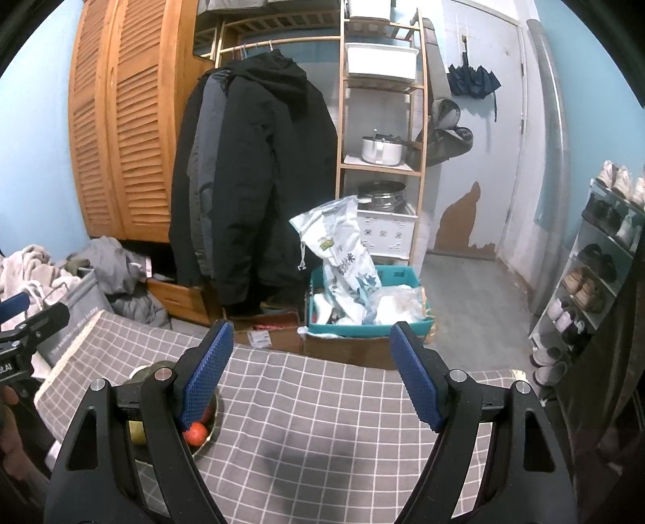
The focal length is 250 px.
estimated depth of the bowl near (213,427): 32 cm.
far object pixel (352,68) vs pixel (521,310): Pixel (521,310).
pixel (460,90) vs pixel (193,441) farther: Pixel (460,90).
